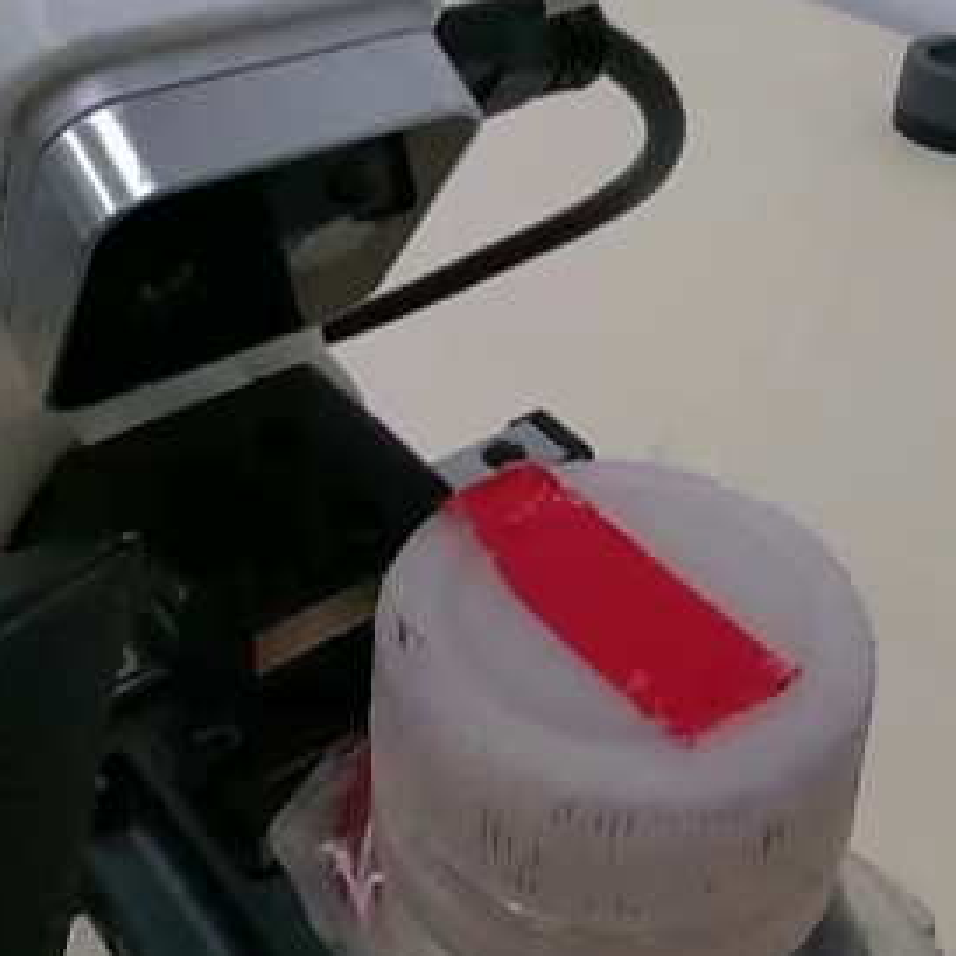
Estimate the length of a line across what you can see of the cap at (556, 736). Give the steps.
Physical span ≈ 4.1 cm
Endpoints: (371, 727), (864, 753)
Span in pixels = √((864 − 371)² + (753 − 727)²) = 494 px
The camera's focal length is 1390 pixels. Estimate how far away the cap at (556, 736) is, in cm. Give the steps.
Distance = focal length × physical span ÷ span in pixels = 1390 × 4.1 ÷ 494 = 11.5 cm
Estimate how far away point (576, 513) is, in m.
0.13
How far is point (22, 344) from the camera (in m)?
0.14
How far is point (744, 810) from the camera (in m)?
0.10
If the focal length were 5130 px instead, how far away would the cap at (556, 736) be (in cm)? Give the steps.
Distance = focal length × physical span ÷ span in pixels = 5130 × 4.1 ÷ 494 = 42.6 cm
